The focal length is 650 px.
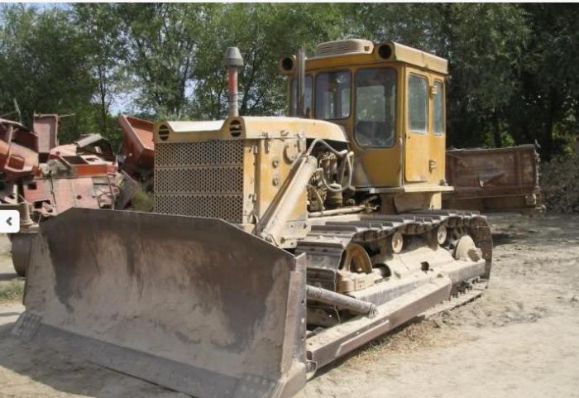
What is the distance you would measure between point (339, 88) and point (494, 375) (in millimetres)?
3361

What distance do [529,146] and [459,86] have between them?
266 inches

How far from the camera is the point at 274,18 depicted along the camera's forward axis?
77.6ft

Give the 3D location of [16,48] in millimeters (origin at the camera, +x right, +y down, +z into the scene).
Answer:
(-10402, -5746, 24734)

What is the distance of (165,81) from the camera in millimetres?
23719

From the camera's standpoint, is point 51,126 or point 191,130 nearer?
point 191,130

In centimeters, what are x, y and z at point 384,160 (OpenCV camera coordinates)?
(100, -41, 682)

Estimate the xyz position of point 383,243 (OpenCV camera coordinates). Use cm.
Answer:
(92, 44, 636)

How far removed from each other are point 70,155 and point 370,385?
319 inches

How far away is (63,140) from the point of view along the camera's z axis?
26.2m

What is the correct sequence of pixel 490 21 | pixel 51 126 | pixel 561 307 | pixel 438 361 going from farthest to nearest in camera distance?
1. pixel 490 21
2. pixel 51 126
3. pixel 561 307
4. pixel 438 361

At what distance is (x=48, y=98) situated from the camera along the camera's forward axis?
82.7ft

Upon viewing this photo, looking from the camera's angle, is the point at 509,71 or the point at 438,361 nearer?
the point at 438,361

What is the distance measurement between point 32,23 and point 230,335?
24.5 m

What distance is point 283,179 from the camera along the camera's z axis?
18.5 ft

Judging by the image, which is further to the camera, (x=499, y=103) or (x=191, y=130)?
(x=499, y=103)

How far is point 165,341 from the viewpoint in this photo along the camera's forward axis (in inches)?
189

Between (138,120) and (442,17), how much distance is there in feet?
33.0

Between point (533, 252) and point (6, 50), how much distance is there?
21370mm

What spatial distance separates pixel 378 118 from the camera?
22.5ft

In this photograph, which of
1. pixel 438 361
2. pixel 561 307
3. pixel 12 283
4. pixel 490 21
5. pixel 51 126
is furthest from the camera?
pixel 490 21

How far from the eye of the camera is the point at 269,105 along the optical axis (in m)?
24.1

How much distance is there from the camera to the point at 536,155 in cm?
1181
